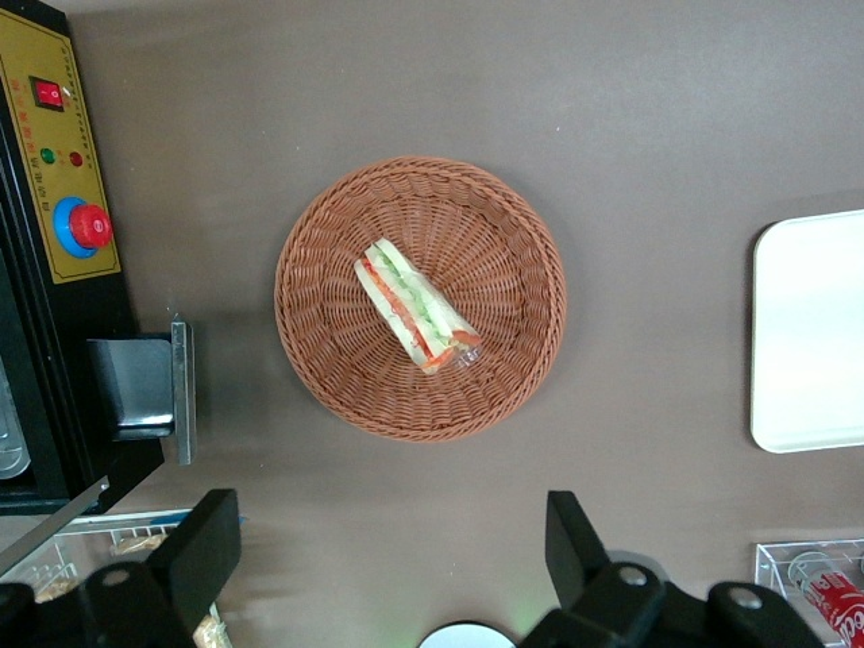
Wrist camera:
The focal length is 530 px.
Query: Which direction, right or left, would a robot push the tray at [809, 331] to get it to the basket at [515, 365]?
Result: left
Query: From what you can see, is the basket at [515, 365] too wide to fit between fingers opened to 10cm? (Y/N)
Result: Y.
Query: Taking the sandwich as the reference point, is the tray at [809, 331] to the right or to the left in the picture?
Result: right
